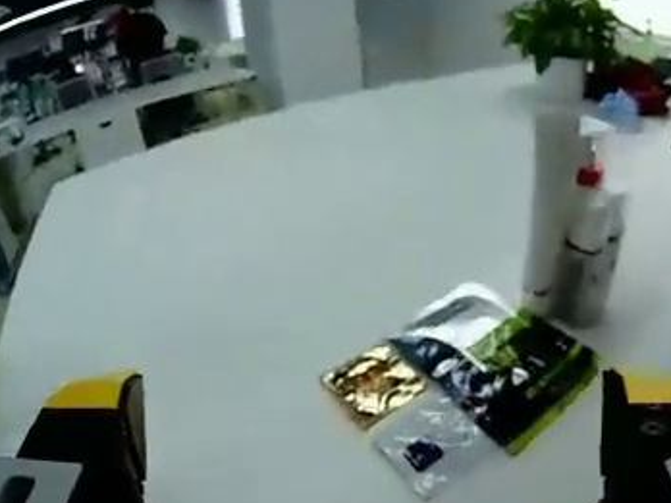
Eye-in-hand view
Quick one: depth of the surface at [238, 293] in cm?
43.0
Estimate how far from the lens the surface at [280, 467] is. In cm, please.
25.3
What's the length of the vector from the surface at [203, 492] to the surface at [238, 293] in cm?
22.9
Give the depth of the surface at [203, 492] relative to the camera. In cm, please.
23.7
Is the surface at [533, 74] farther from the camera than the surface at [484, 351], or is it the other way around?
surface at [533, 74]
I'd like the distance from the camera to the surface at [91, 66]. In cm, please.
362.0
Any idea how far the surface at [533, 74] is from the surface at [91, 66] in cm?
439.6
